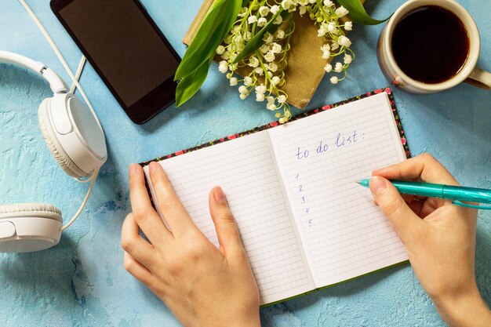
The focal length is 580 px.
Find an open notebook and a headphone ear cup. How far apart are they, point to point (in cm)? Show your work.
Open notebook: pixel (300, 194), depth ≈ 54.4 cm
Headphone ear cup: pixel (56, 143), depth ≈ 48.5 cm
Difference across the image ≈ 21.5 cm
Depth difference = 54.4 - 48.5 = 5.9 cm
Straight-line distance = sqrt(difference across the image^2 + depth difference^2) = sqrt(21.5^2 + 5.9^2) = 22.3 cm
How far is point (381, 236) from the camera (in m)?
0.546
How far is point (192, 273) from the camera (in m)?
0.509
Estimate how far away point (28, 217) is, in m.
0.491
